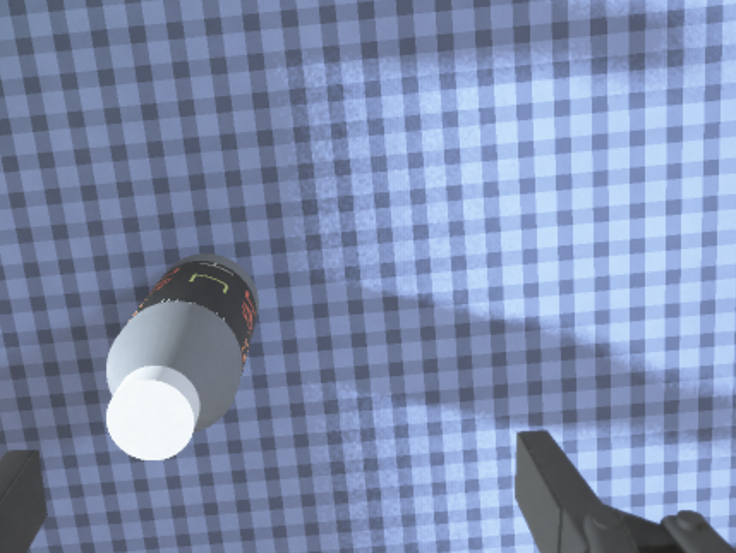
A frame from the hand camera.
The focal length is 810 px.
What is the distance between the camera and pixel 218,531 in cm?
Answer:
43.8 centimeters
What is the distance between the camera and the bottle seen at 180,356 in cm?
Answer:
29.1 centimeters
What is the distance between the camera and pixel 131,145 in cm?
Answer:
38.1 centimeters
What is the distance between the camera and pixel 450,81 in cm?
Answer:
38.1 centimeters
